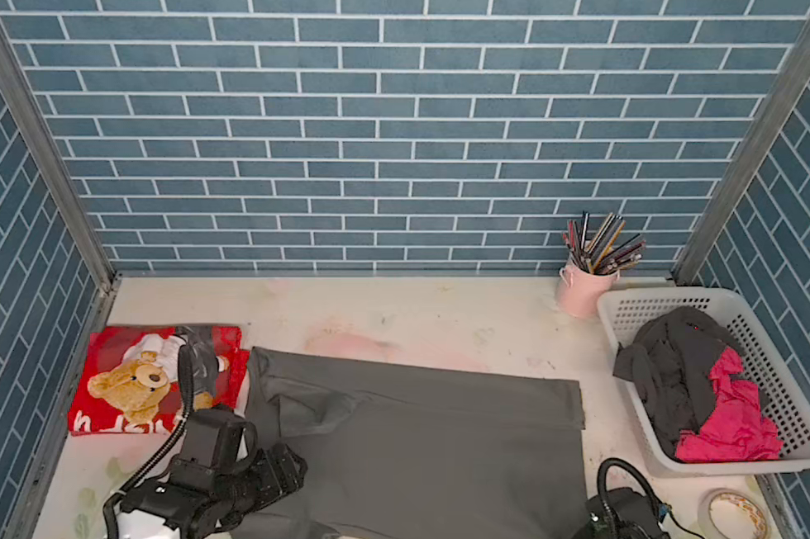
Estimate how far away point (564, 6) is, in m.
0.870
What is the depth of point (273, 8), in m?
0.872
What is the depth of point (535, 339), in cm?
114.6
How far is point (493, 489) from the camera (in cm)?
93.6
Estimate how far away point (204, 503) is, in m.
0.624
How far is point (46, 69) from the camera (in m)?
0.938
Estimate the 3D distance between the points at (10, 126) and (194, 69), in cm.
30.7
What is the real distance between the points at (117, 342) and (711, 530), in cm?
98.6
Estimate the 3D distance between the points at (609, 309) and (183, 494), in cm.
76.6
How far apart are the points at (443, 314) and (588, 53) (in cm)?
51.0
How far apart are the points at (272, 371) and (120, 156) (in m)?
0.459
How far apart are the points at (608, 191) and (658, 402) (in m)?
0.411
